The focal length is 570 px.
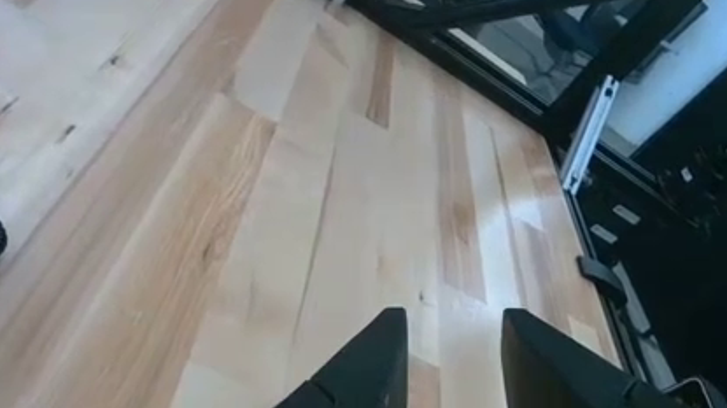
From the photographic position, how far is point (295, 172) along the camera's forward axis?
376mm

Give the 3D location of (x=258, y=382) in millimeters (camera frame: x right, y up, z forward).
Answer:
(-46, -80, 252)

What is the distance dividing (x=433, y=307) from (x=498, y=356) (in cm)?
5.4

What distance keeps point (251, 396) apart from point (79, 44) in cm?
23.4

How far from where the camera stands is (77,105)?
31.1 centimetres

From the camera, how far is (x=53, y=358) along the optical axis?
0.701 ft

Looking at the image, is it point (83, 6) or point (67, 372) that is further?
point (83, 6)

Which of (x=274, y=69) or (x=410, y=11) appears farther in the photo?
(x=410, y=11)

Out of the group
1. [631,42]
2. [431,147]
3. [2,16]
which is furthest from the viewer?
[631,42]

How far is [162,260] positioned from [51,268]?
4.6cm

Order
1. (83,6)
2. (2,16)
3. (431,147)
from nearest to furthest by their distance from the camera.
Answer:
(2,16) < (83,6) < (431,147)

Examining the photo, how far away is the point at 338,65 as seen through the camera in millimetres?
523

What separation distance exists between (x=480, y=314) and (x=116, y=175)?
238 millimetres

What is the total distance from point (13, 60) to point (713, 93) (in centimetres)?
326.9

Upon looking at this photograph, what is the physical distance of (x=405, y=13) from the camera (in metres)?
0.652

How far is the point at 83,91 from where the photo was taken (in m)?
0.320

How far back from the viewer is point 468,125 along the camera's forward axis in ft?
1.991

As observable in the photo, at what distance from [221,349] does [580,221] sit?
0.461 metres

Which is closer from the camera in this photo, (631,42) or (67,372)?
(67,372)

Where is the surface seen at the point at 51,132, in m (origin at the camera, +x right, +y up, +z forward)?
(-0.151, 0.034, 0.289)

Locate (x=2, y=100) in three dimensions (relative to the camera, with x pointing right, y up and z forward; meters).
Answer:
(-0.171, 0.049, 0.286)

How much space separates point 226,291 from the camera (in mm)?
278

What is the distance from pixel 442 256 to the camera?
40.4 centimetres
